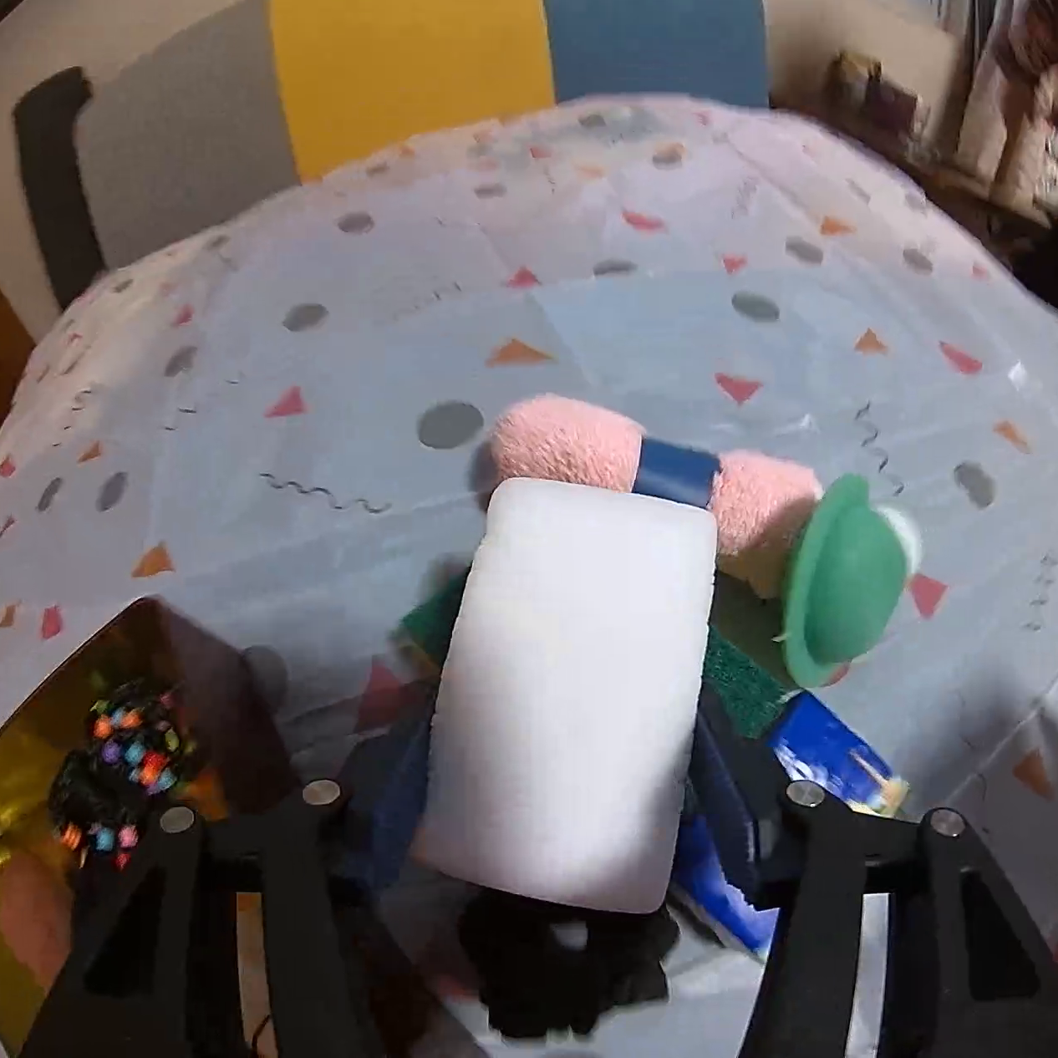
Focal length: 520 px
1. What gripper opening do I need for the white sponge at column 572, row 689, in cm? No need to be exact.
approximately 6 centimeters
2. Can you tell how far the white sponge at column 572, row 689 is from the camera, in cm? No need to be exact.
approximately 10 centimeters
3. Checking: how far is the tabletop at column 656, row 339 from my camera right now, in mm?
approximately 256 millimeters
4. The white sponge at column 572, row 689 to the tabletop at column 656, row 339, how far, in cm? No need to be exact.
approximately 21 centimeters
